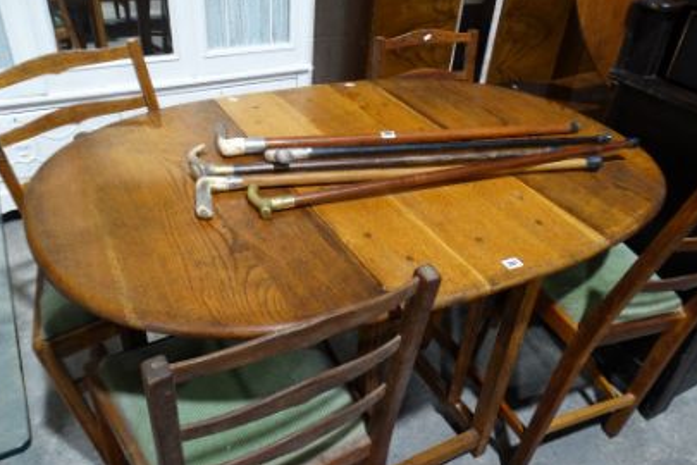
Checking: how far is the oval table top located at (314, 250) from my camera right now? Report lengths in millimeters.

Around 1274 millimeters.

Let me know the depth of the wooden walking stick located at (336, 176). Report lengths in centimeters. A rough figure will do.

Its depth is about 146 centimeters.

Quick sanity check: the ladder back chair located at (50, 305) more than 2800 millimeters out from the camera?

no

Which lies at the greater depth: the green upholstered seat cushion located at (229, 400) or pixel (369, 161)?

Pixel (369, 161) is deeper.

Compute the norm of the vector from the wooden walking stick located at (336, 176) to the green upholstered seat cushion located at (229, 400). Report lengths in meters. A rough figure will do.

~0.49 meters

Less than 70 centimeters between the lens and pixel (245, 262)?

no

